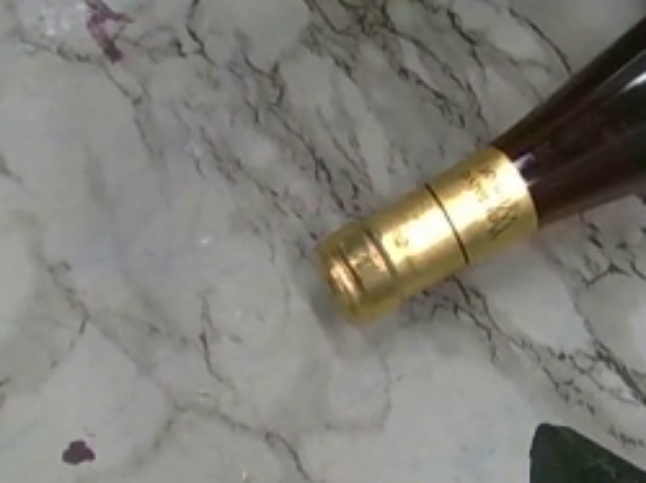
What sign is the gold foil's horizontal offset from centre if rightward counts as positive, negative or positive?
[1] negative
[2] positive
[2]

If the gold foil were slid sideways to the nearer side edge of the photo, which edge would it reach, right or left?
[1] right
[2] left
[1]

